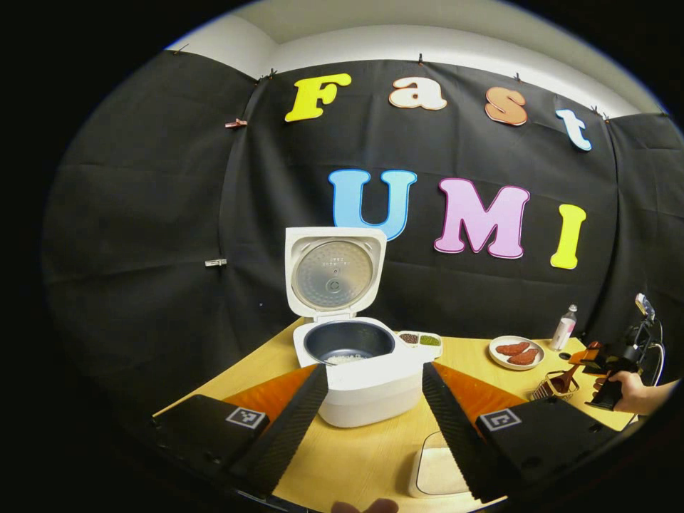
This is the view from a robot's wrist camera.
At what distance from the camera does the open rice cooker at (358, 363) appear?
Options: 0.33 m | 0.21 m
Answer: 0.33 m
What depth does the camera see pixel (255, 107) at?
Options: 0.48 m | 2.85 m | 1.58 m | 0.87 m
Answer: 0.87 m
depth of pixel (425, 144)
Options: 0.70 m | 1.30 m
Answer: 0.70 m
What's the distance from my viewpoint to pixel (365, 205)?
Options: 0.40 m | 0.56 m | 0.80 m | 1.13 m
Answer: 0.80 m
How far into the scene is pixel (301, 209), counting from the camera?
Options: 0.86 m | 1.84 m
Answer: 0.86 m
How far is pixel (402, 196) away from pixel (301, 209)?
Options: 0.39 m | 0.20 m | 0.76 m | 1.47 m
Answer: 0.39 m
